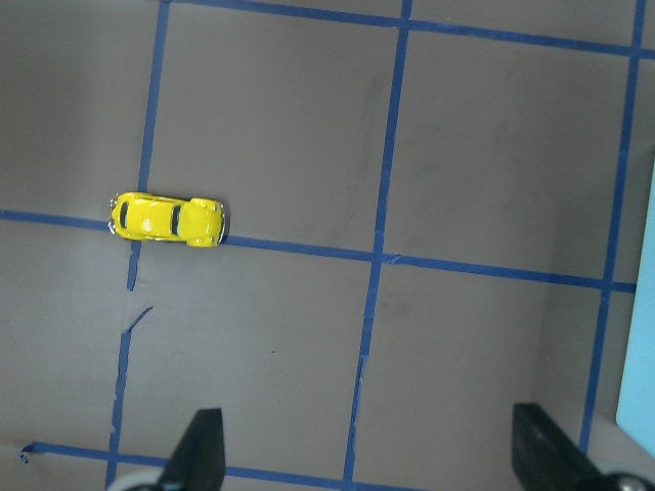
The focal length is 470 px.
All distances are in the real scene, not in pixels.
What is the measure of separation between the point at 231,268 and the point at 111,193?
0.145 metres

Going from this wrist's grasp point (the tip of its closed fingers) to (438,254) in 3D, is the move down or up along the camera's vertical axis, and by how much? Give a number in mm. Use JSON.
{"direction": "up", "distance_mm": 48}

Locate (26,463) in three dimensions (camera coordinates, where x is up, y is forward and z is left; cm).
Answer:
(-23.3, 49.1, 32.2)

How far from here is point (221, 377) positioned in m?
0.488

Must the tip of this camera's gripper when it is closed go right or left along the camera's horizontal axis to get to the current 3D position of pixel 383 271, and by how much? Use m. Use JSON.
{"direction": "right", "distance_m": 0.040}

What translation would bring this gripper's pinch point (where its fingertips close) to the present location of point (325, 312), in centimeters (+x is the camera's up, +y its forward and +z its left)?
(-1.2, 32.6, 1.9)

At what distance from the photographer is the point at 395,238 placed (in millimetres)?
483

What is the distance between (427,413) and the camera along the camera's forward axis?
489 millimetres

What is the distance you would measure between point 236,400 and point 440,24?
1.434 ft

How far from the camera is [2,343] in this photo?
488mm

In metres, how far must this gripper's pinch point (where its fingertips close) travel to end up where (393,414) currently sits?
0.354

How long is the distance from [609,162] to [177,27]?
0.460 metres

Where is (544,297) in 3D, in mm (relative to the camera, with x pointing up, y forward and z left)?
(-56, 485, -217)

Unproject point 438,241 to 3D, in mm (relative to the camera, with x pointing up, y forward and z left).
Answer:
(0, 483, -107)

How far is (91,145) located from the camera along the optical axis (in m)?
0.482

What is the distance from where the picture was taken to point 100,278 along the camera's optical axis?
0.486 meters

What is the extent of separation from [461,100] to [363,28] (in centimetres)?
12.3

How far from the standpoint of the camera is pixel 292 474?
491mm

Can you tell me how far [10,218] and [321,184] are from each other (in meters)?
0.322

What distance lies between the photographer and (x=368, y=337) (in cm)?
48.6

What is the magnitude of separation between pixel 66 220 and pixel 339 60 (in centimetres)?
32.4

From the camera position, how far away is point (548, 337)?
19.16 inches
